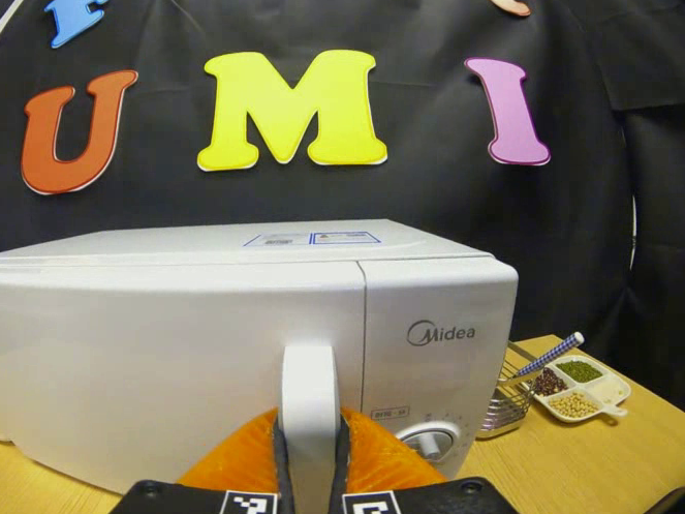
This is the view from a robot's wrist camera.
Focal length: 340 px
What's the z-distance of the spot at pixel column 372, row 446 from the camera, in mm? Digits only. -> 103
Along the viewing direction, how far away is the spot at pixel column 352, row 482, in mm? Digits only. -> 81
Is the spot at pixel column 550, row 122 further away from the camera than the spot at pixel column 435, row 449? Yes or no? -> yes
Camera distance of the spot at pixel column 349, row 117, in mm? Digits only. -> 567
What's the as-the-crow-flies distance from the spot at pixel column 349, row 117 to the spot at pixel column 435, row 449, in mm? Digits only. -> 593
